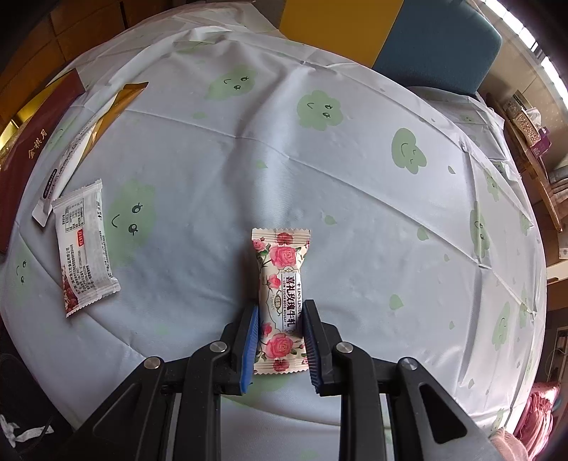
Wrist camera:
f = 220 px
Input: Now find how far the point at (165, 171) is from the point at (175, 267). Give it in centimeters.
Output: 7.2cm
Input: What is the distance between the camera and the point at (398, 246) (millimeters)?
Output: 145mm
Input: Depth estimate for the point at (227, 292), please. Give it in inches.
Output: 4.8in
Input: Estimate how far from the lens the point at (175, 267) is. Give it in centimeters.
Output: 12.0cm
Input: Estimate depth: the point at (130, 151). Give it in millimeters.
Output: 136mm
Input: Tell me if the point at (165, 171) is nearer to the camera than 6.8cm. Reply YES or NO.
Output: NO
